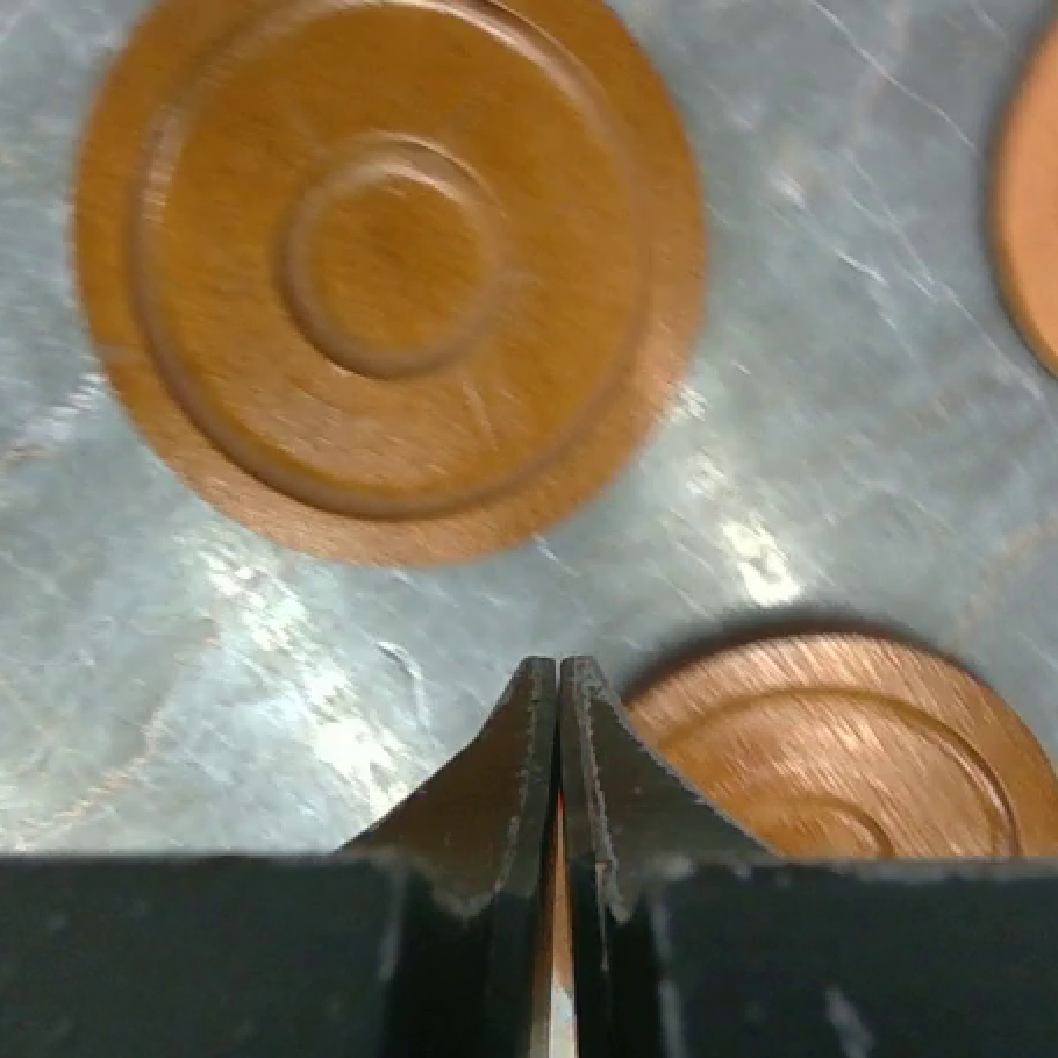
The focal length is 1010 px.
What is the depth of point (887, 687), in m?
0.194
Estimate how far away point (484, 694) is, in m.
0.204
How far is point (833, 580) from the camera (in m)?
0.200
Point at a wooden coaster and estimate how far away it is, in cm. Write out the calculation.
Position in the image: (391, 226)
Endpoints: (80, 281), (701, 281)
Span in pixels = 701 - 80 = 621 px
Physical span: about 10.8 cm
Distance = focal length * physical span / span in pixels = 1010 * 10.8 / 621 = 17.6 cm
